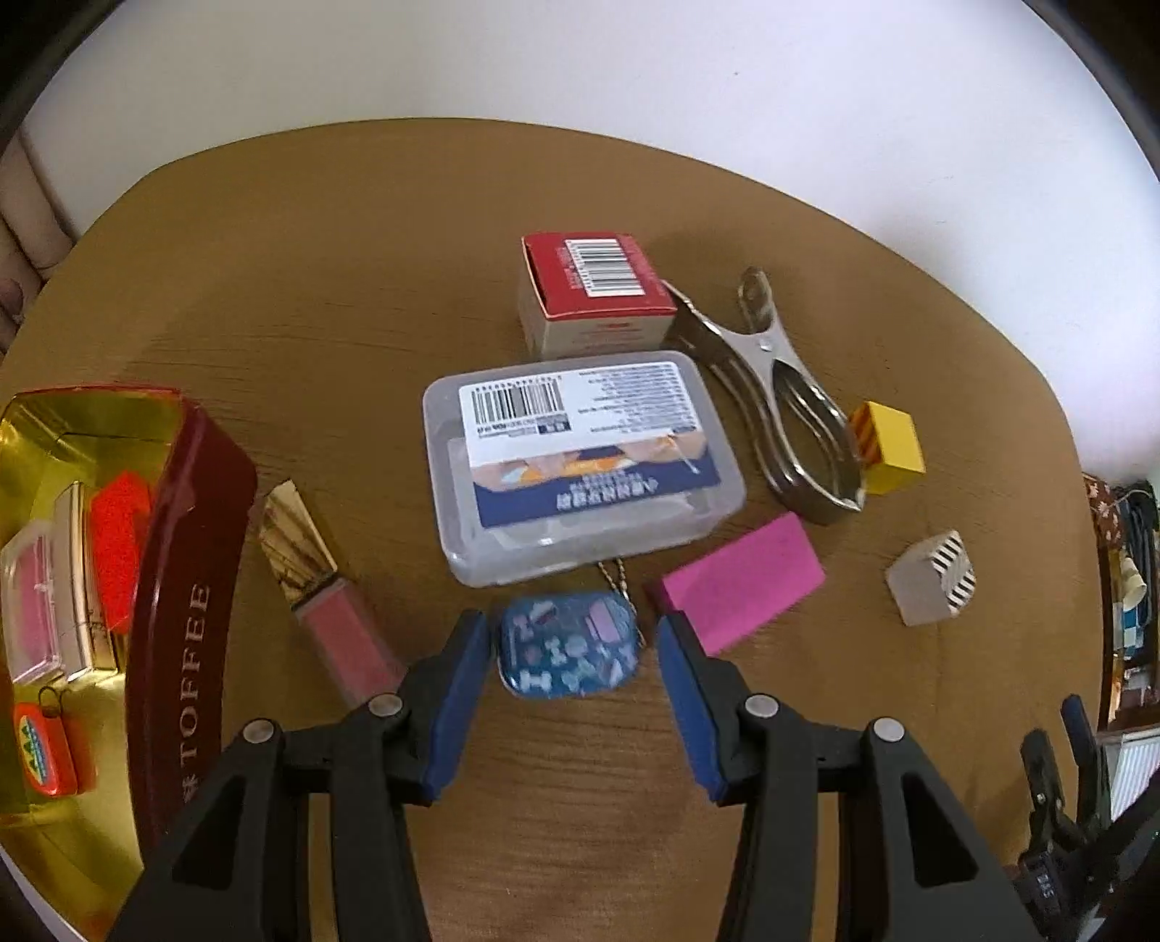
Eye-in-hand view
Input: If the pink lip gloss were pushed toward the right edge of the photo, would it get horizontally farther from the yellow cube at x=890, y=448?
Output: no
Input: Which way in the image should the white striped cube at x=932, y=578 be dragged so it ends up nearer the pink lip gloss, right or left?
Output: left
